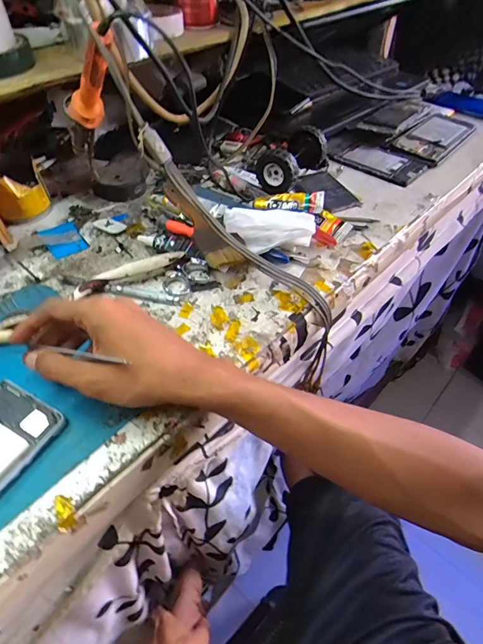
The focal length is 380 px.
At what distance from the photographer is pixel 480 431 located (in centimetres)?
118.2

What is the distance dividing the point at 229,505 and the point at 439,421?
40.95 inches

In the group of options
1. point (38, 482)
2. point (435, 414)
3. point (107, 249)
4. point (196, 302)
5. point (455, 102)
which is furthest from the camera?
point (435, 414)

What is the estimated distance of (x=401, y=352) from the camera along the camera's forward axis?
3.656 ft

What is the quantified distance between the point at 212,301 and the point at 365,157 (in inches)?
13.99

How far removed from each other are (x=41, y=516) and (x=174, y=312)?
0.190 meters

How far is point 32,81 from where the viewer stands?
0.376 m

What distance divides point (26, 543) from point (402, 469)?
0.249m

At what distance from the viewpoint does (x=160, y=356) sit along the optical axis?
264mm

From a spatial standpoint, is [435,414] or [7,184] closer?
[7,184]

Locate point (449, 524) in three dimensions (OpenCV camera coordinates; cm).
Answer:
(15.0, 14.6, 27.7)

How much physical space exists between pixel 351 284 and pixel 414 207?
0.542 feet

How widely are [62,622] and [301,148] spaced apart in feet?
1.894

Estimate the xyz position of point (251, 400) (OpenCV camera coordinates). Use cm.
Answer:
(0.7, 5.4, 26.7)

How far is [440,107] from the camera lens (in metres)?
0.648

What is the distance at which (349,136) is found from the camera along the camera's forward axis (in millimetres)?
600

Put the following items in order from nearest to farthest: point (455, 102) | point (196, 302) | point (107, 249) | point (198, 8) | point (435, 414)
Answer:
point (196, 302) < point (107, 249) < point (198, 8) < point (455, 102) < point (435, 414)

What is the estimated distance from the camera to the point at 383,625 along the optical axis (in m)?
0.386

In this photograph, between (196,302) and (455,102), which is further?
(455,102)

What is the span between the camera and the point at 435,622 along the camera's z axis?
1.309 feet

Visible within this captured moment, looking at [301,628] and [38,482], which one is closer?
[38,482]

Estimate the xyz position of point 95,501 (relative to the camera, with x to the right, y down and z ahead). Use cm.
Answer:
(-9.7, 12.0, 25.5)

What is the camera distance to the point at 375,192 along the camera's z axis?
0.497 metres
